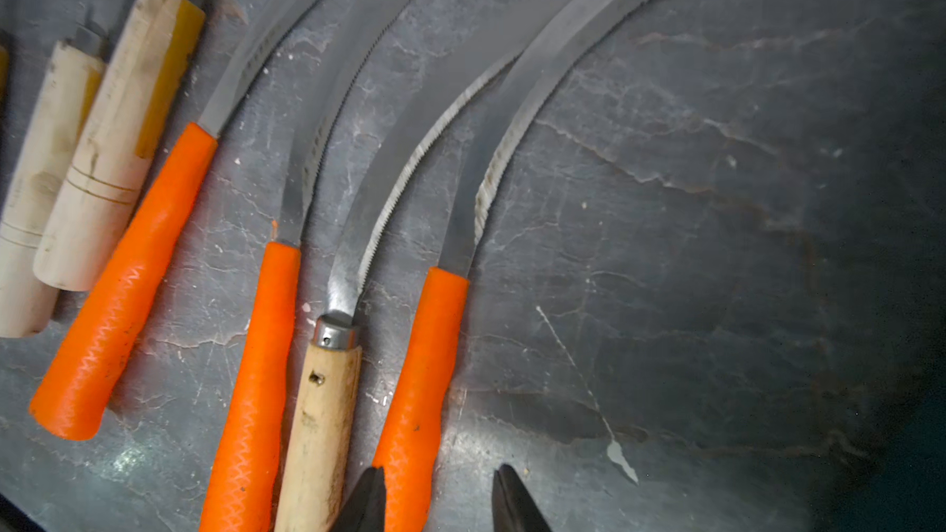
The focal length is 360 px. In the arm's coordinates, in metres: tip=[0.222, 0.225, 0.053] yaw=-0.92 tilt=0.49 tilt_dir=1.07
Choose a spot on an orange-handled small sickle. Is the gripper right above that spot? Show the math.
Orange-handled small sickle: pixel (411, 435)
Spot straight below the gripper: (466, 420)
Gap right in the image: about -0.018 m
Gap up in the image: about -0.002 m
Image right, in the arm's axes = (cos(yaw), sin(yaw)) = (cos(-0.92), sin(-0.92)) = (0.606, -0.796)
Image up, in the arm's axes = (-sin(yaw), cos(yaw)) = (0.796, 0.606)
Move = gap right * image right + gap up * image up = -0.018 * (0.606, -0.796) + (-0.002) * (0.796, 0.606) = (-0.012, 0.013) m
New position = tip + move = (0.222, 0.225) + (-0.012, 0.013) = (0.210, 0.238) m
Length of the move = sqrt((-0.012)^2 + 0.013^2) = 0.018 m
Lined up (within 0.02 m)? 0.018 < 0.02, so yes
